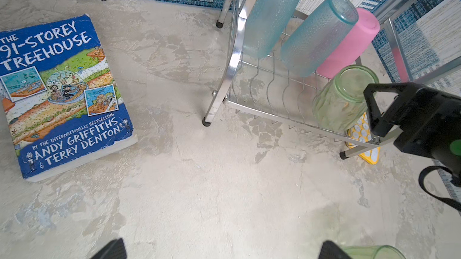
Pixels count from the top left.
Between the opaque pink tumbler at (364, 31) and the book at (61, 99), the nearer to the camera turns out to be the book.
